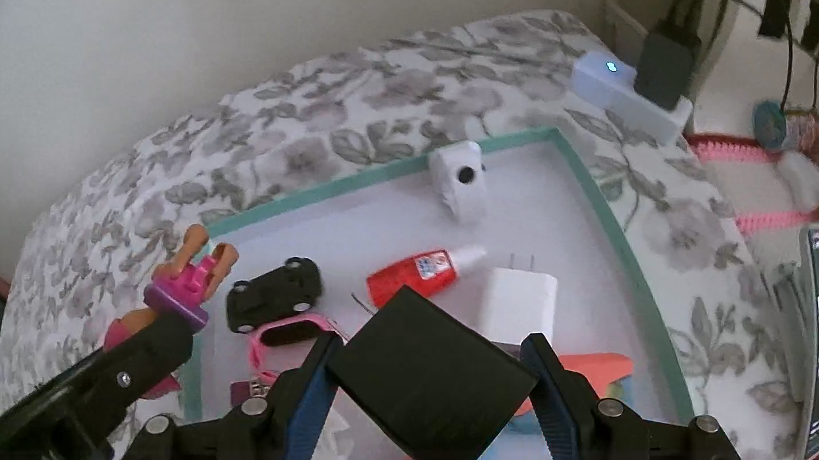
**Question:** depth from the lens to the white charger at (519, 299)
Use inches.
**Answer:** ~7.0 inches

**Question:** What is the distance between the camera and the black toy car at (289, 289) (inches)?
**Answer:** ~8.1 inches

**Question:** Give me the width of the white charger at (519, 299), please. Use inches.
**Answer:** ~1.5 inches

